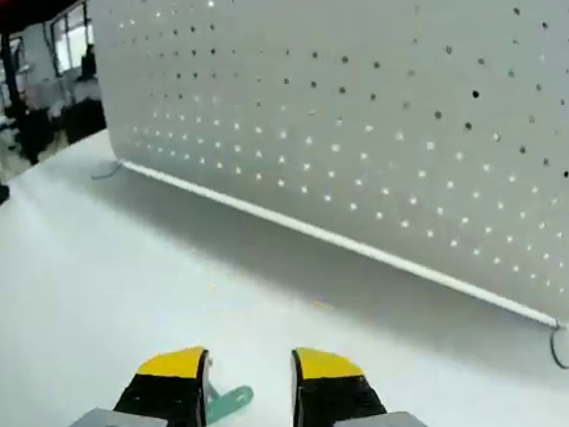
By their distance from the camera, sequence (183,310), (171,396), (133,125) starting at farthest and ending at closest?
1. (133,125)
2. (183,310)
3. (171,396)

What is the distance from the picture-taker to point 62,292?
0.644 feet

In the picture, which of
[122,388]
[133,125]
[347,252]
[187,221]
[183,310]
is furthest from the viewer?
[133,125]

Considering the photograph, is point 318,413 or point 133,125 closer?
point 318,413

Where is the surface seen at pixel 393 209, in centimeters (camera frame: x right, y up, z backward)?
(9.8, 0.4, -23.6)

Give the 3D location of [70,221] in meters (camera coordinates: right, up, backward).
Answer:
(-0.275, -0.009, -0.283)

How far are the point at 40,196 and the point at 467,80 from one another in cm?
56.4

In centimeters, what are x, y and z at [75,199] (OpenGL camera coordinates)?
(-30.4, 2.4, -32.5)

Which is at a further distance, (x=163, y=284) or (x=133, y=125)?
(x=133, y=125)

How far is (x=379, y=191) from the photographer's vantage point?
234 millimetres

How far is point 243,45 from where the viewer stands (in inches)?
8.48

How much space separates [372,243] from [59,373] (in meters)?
0.303

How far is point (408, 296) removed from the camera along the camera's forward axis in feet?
0.762

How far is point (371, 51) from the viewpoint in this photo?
0.575 ft

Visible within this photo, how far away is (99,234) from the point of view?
270 millimetres

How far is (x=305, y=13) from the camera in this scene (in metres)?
0.178

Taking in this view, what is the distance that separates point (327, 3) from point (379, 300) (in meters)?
0.247

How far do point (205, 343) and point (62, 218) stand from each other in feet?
0.904

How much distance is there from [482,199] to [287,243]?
193mm

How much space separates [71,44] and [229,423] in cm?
594.5

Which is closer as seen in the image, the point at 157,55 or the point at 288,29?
the point at 288,29

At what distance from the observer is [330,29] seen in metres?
0.179

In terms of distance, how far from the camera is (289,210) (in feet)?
0.965
